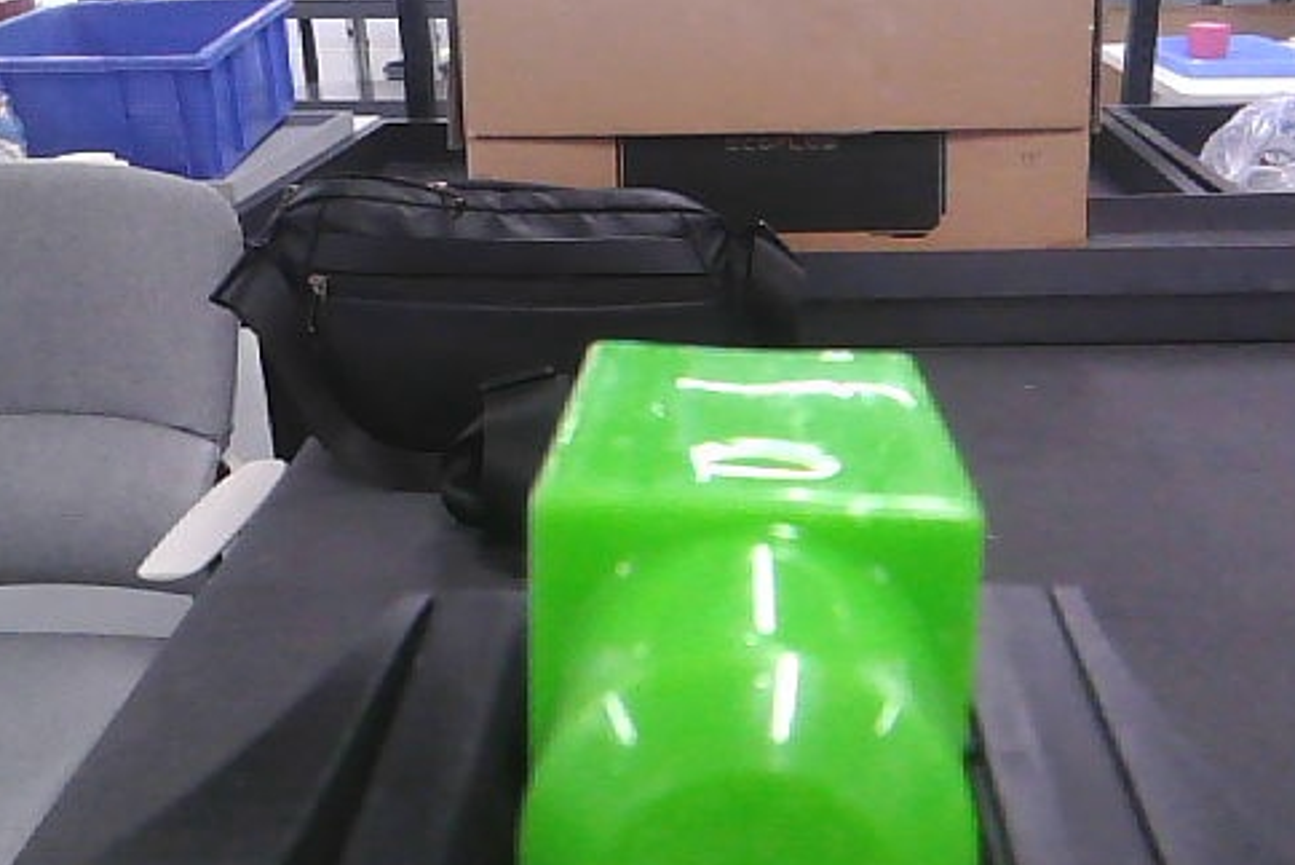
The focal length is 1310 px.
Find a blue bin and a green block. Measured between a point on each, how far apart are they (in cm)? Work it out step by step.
Blue bin: pixel (119, 79), depth ≈ 148.5 cm
Green block: pixel (753, 815), depth ≈ 7.5 cm
Gap in the image plane ≈ 73.1 cm
Depth gap = 148.5 − 7.5 = 141.0 cm
Total distance = √(gap in the image plane² + depth gap²) = √(73.1² + 141.0²) = 158.8 cm
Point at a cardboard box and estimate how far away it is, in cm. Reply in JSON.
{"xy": [774, 49], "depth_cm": 92.6}
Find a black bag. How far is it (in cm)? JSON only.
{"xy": [493, 320], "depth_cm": 80.7}
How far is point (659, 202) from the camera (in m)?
0.849
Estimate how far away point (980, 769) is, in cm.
8.4
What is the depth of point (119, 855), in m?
0.075
